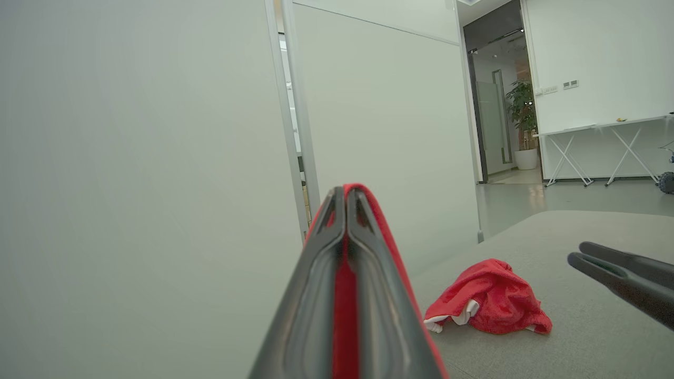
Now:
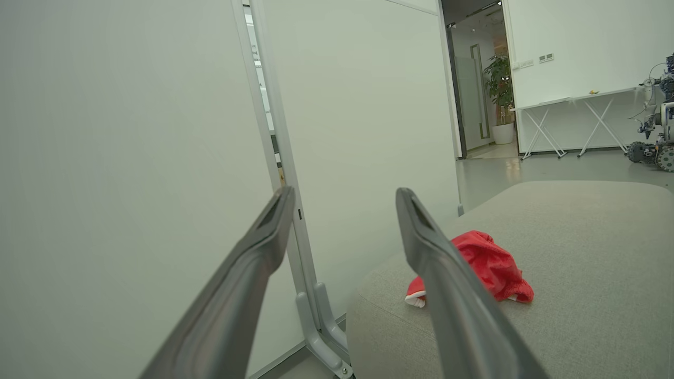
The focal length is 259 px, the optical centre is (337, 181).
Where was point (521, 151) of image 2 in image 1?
[545, 177]
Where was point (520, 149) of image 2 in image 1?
[544, 176]
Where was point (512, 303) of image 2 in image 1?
[530, 333]
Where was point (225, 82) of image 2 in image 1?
[258, 106]
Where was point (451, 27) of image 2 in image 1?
[472, 53]
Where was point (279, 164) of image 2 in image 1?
[303, 183]
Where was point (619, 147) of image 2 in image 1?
[650, 177]
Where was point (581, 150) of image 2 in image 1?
[609, 179]
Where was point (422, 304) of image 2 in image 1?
[439, 329]
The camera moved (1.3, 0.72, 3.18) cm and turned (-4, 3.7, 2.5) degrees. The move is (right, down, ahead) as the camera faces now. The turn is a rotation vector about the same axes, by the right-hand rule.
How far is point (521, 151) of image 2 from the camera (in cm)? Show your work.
Same point in image 1: (545, 177)
Lens distortion: small
Corrected for the turn = (545, 177) rotated by (4, -3.7, -2.5) degrees = (519, 151)
Disparity in x = 519 - 521 = -2 px, too small to triangulate
Depth by eye ≈ 360.0 cm
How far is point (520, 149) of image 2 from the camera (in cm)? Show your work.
Same point in image 1: (544, 176)
Lens distortion: small
Corrected for the turn = (544, 176) rotated by (4, -3.7, -2.5) degrees = (518, 150)
Disparity in x = 518 - 520 = -2 px, too small to triangulate
Depth by eye ≈ 361.0 cm
